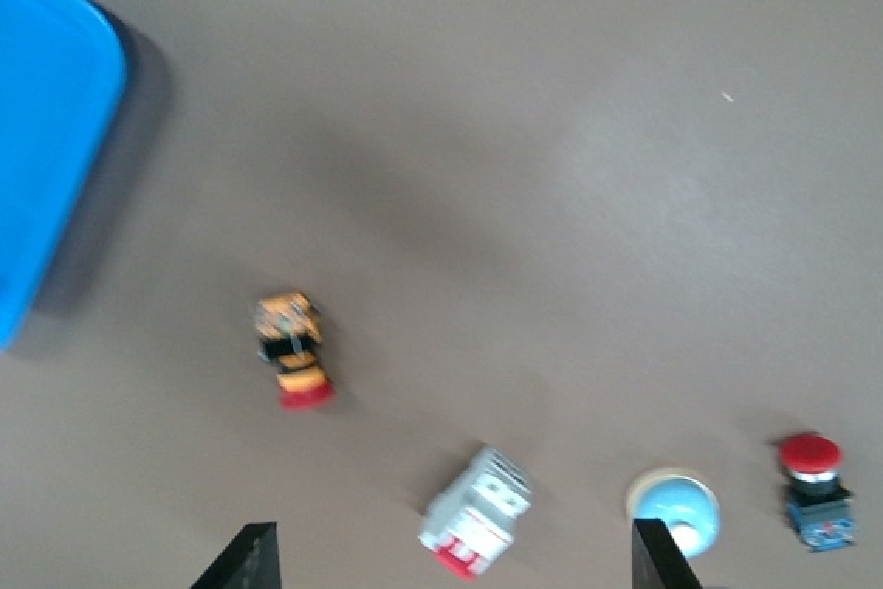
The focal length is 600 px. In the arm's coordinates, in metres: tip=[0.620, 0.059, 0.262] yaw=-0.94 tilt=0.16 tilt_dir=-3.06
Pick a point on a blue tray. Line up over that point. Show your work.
Blue tray: pixel (59, 50)
Where the gripper would land: (506, 303)
Offset right in the picture ≈ -0.292 m
Offset up in the picture ≈ 0.174 m
Picture right, in the arm's axes = (cos(yaw), sin(yaw)) = (cos(-0.94), sin(-0.94)) = (0.590, -0.808)
Picture up, in the arm's axes = (-sin(yaw), cos(yaw)) = (0.808, 0.590)
Move = offset right × picture right + offset up × picture up = -0.292 × (0.590, -0.808) + 0.174 × (0.808, 0.590) = (-0.032, 0.339) m
Goal = tip + move = (0.620, 0.059) + (-0.032, 0.339) = (0.588, 0.398) m
Distance to move = √((-0.032)² + 0.339²) = 0.341 m
Lined up before the move (within 0.02 m)? 0.341 ≥ 0.02, so no
